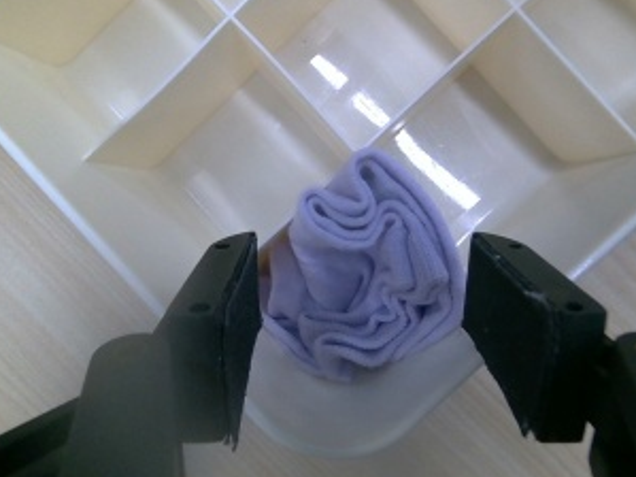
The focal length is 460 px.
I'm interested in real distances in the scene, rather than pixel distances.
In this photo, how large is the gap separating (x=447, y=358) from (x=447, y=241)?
0.031m

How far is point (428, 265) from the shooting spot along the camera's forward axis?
12.7 cm

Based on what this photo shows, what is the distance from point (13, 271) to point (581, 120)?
0.746ft

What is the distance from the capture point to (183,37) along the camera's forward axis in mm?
187

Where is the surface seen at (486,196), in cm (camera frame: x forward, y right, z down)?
(18.2, 6.6, -1.6)

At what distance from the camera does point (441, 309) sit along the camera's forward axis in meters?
0.134

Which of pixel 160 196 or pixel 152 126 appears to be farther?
pixel 160 196

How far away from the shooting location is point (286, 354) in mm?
158

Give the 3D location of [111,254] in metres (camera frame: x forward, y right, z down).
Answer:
(0.115, -0.051, 0.004)

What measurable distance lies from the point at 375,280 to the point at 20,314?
15.7 cm

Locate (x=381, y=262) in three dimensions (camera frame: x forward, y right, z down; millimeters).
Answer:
(141, 19, 7)

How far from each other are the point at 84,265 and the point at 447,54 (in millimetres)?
172

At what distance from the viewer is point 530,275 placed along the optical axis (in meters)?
0.079

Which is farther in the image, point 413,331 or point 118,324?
point 118,324

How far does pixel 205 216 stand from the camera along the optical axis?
0.189m

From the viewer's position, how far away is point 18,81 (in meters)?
0.148

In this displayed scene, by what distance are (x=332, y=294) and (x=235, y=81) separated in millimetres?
90

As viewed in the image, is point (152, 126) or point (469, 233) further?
point (469, 233)

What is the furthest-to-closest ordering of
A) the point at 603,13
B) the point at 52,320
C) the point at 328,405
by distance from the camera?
1. the point at 52,320
2. the point at 603,13
3. the point at 328,405

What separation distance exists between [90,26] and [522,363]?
0.194 meters

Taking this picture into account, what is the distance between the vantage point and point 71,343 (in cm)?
19.8

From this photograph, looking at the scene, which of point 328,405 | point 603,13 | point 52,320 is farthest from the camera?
point 52,320

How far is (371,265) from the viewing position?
154 millimetres
